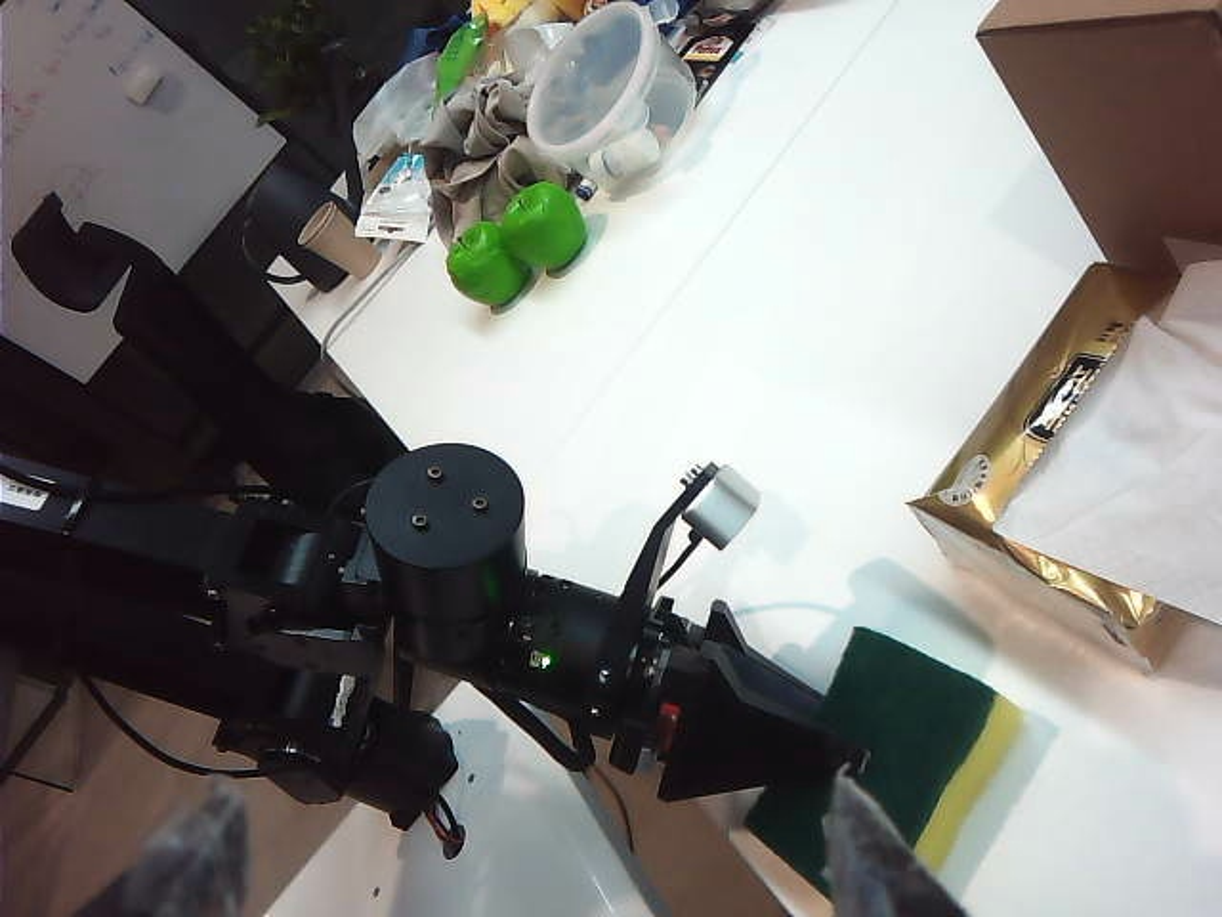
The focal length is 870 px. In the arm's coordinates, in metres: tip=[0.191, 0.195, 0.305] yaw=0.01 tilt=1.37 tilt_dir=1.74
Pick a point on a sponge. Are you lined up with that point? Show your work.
Sponge: at (936, 726)
Spot straight below the gripper: below the picture
Gap right in the picture: about -0.041 m
Gap up in the picture: about 0.123 m
Picture right, in the arm's axes = (cos(yaw), sin(yaw)) = (cos(0.01), sin(0.01)) = (1.000, 0.010)
Picture up, in the arm's axes = (-sin(yaw), cos(yaw)) = (-0.010, 1.000)
Move = gap right * picture right + gap up * picture up = -0.041 * (1.000, 0.010) + 0.123 * (-0.010, 1.000) = (-0.042, 0.123) m
New position = tip + move = (0.191, 0.195) + (-0.042, 0.123) = (0.149, 0.318) m
Distance to move = sqrt((-0.042)^2 + 0.123^2) = 0.130 m
Lined up (within 0.02 m)? 0.130 >= 0.02, so no
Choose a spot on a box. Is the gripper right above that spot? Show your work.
Box: at (1114, 81)
Spot straight below the gripper: below the picture
Gap right in the picture: about 0.114 m
Gap up in the picture: about 0.251 m
Picture right, in the arm's axes = (cos(yaw), sin(yaw)) = (cos(0.01), sin(0.01)) = (1.000, 0.010)
Picture up, in the arm's axes = (-sin(yaw), cos(yaw)) = (-0.010, 1.000)
Move = gap right * picture right + gap up * picture up = 0.114 * (1.000, 0.010) + 0.251 * (-0.010, 1.000) = (0.111, 0.252) m
New position = tip + move = (0.191, 0.195) + (0.111, 0.252) = (0.302, 0.447) m
Distance to move = sqrt(0.111^2 + 0.252^2) = 0.275 m
Lined up (within 0.02 m)? 0.275 >= 0.02, so no
